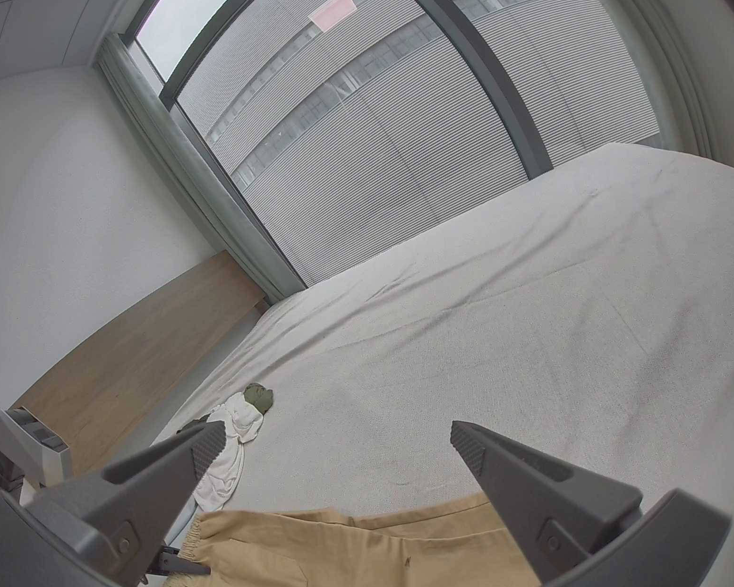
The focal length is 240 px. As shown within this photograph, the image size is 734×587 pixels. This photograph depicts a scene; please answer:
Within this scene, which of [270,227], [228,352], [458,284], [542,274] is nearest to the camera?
[542,274]

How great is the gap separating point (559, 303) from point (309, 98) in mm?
1317

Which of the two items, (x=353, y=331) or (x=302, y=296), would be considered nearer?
(x=353, y=331)

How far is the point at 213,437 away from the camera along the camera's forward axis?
7.4 centimetres

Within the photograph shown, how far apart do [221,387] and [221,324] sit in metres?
0.495

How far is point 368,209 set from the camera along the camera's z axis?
122.2 centimetres

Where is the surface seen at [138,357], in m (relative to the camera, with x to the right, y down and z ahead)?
(-0.938, 0.263, 0.731)

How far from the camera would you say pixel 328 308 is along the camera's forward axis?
856 millimetres

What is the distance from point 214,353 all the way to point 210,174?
38.82 inches

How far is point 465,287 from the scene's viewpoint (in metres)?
0.493

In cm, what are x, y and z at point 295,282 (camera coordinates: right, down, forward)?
(-41.4, -6.8, 138.8)

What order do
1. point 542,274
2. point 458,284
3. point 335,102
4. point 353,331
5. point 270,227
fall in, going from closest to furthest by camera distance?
point 542,274 < point 458,284 < point 353,331 < point 335,102 < point 270,227

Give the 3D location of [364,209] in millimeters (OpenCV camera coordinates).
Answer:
(-9, -431, 1226)

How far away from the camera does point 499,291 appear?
1.381 feet

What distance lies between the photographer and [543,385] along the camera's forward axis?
0.767ft

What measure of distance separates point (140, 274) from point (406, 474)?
1370mm

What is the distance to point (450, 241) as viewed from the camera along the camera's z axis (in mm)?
765

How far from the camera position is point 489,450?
0.066 metres

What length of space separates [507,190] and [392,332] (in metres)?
0.976

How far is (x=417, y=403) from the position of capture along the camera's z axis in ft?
1.046

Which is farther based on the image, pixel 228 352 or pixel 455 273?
pixel 228 352

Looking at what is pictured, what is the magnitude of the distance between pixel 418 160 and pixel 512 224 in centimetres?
64.2

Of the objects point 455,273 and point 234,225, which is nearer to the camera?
point 455,273
